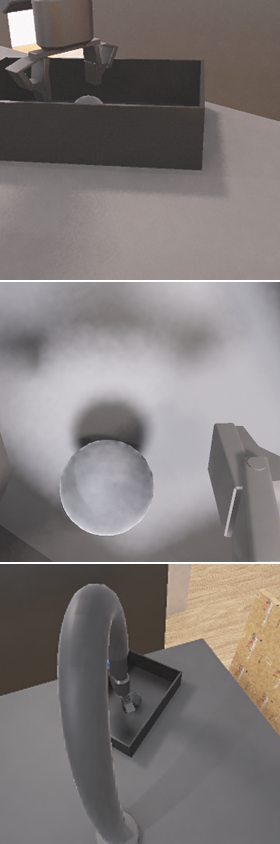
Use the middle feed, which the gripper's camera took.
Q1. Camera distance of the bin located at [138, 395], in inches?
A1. 5.7 in

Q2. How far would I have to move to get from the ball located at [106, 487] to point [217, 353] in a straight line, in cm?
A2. 6.8 cm

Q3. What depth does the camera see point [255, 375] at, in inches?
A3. 5.6 in

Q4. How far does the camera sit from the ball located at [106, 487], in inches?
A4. 5.0 in

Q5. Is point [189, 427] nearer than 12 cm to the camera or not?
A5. no

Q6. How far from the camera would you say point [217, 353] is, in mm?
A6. 136 mm

